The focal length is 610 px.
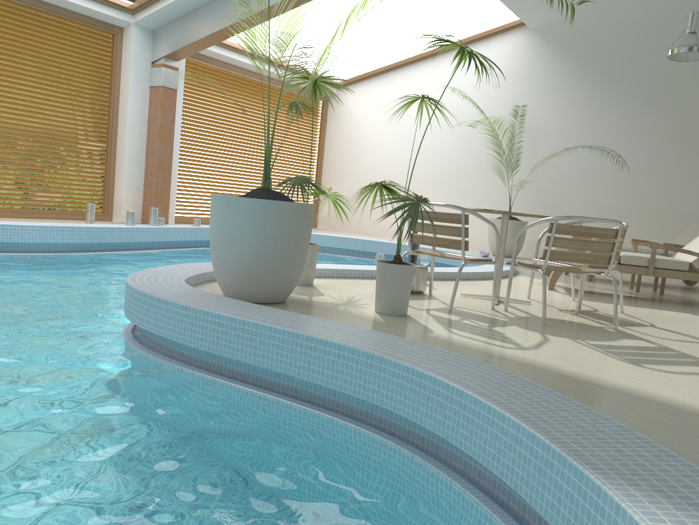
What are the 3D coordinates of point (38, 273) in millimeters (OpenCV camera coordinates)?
(-2891, 105, 5628)

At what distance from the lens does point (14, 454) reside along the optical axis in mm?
2004

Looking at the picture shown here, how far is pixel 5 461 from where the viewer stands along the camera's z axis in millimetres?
1952

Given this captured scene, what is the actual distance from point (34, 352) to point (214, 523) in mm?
1946

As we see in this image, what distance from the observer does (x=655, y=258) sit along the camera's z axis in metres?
5.85

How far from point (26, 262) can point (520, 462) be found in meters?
5.95

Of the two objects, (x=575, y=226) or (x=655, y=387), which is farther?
(x=575, y=226)

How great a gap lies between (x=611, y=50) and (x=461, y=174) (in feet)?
11.1

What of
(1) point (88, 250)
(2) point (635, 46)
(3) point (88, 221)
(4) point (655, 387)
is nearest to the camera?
(4) point (655, 387)

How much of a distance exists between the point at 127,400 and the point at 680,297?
6127mm

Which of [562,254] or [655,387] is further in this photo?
[562,254]

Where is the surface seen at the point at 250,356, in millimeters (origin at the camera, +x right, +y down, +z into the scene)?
(-471, 445, 2873)

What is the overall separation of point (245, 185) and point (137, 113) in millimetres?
3165

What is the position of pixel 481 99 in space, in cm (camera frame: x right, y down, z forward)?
(255, -315, 1171)

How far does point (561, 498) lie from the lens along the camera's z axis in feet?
5.18

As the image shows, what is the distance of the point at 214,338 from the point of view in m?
2.99

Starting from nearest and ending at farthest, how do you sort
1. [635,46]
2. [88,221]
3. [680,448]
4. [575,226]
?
[680,448] → [575,226] → [88,221] → [635,46]

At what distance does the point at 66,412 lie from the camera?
241 centimetres

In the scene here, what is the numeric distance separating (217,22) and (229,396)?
7339 millimetres

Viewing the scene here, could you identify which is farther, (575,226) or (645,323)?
(645,323)

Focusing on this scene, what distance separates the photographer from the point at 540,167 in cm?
1110

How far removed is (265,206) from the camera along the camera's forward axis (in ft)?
11.7

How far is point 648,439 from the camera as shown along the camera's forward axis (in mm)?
1755
